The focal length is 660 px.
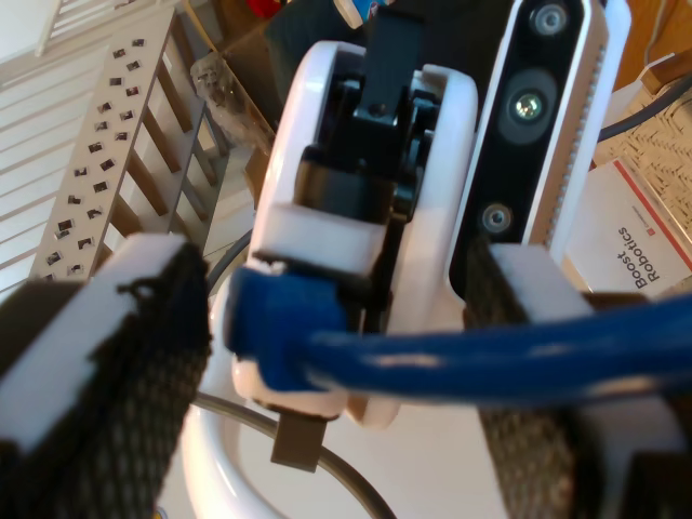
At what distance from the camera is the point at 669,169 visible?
52.83 inches

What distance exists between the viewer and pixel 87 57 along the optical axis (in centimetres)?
365.1

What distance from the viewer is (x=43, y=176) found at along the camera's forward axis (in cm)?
337.5

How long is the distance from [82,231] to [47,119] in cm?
81.7

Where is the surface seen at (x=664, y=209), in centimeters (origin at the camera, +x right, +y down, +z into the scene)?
(66.0, -10.2, 141.1)

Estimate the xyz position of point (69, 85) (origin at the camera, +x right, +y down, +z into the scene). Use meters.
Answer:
(-1.536, -0.926, 3.590)

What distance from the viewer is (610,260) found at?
1390mm

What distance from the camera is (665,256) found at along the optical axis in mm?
1389

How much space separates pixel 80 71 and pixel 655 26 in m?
2.970

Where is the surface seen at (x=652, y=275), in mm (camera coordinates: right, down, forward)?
(619, 37, 1375)

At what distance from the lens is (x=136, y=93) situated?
134.55 inches

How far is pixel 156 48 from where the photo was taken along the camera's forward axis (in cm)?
356.0

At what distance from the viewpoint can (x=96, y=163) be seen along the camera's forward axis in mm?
3250

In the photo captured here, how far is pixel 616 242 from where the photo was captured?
140.4 cm

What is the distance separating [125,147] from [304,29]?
173.1 centimetres

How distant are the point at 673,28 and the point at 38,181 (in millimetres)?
2941
